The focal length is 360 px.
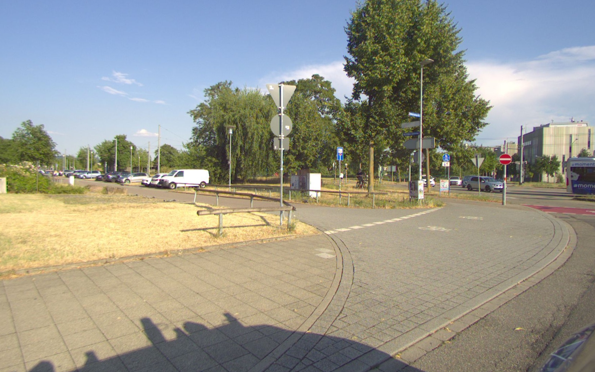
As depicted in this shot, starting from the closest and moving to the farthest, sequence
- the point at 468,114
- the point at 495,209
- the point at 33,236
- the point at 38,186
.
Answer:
1. the point at 33,236
2. the point at 495,209
3. the point at 38,186
4. the point at 468,114

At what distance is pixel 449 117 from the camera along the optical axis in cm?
2675

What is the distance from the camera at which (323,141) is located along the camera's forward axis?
38.9 m

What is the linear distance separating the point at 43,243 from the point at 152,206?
314 inches

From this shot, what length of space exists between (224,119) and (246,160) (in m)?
4.94

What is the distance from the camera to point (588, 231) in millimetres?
10682

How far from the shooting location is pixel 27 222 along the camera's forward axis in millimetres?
8204

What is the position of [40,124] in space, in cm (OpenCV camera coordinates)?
(-2522, -578, 3346)

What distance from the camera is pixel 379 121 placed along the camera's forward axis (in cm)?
1972

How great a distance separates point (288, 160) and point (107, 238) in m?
31.8

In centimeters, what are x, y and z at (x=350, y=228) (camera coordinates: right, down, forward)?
(140, 109, 974)

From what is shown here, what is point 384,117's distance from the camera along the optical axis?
63.8 ft

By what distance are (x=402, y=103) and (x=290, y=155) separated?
1683 cm

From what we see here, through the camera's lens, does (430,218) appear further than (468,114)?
No

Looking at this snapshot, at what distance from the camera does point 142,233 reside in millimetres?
7282

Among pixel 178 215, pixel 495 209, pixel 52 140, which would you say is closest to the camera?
pixel 178 215

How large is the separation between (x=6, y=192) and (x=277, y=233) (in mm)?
18092

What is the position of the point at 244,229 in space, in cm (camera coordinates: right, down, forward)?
(-123, 98, 833)

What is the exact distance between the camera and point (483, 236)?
910 cm

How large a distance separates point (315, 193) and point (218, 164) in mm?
23523

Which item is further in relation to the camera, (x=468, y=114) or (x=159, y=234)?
(x=468, y=114)

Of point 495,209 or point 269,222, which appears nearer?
point 269,222

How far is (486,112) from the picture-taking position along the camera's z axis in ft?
93.8
